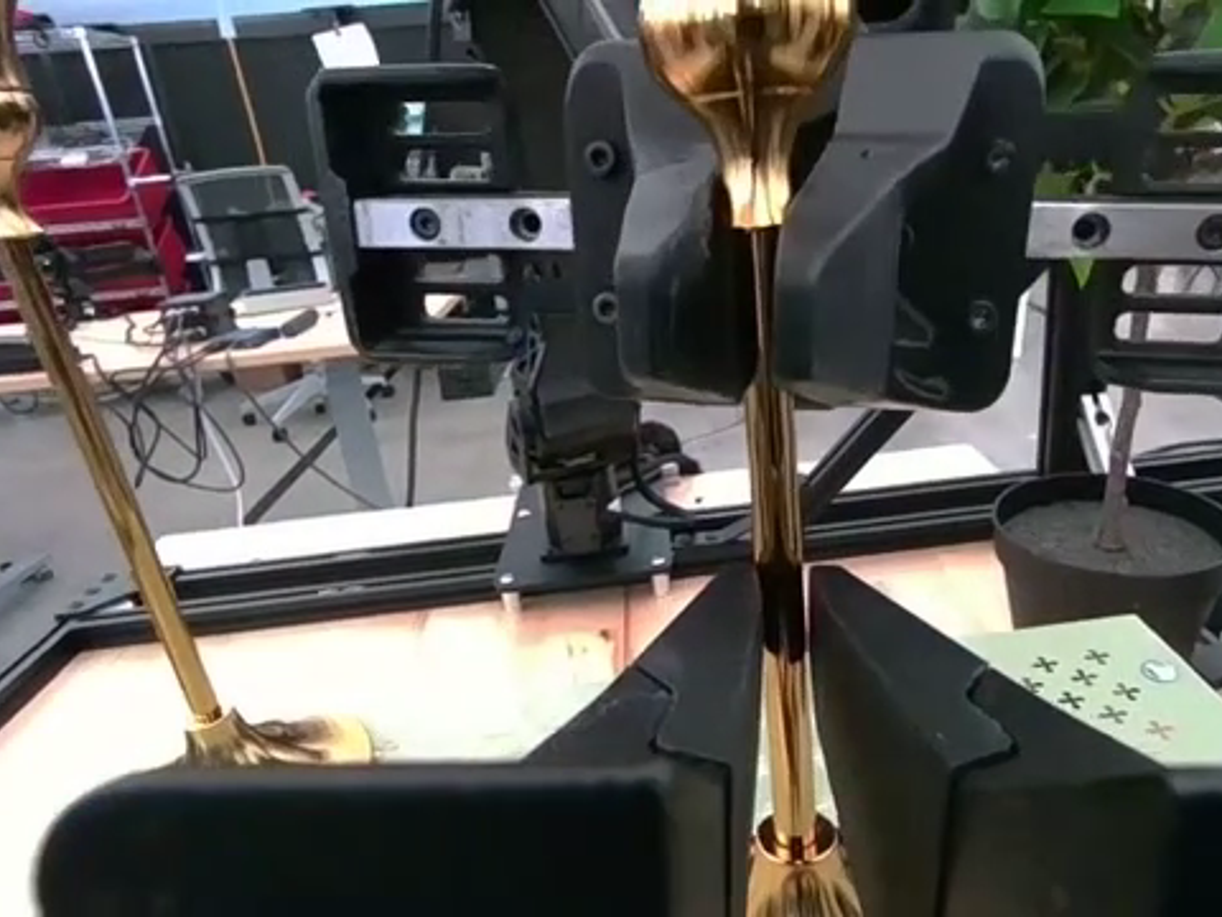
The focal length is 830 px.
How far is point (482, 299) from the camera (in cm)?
17.9
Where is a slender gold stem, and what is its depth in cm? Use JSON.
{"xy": [11, 253], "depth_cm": 15.9}
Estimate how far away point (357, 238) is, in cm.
16.5
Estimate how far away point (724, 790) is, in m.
0.06
